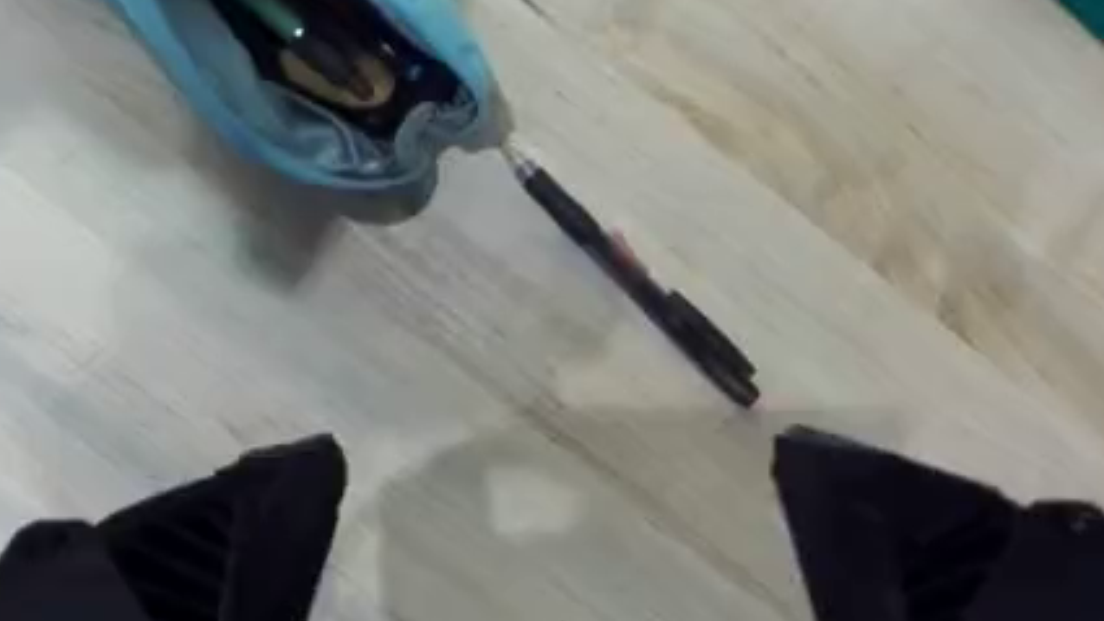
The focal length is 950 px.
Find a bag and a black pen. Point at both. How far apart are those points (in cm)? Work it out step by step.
Bag: pixel (271, 120), depth: about 30.8 cm
Black pen: pixel (692, 333), depth: about 38.2 cm
Gap across the image: about 16.1 cm
Depth gap = 38.2 - 30.8 = 7.4 cm
Distance = sqrt(gap across the image^2 + depth gap^2) = sqrt(16.1^2 + 7.4^2) = 17.7 cm
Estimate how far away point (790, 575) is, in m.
0.39
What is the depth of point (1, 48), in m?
0.38
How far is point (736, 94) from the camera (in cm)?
38.8
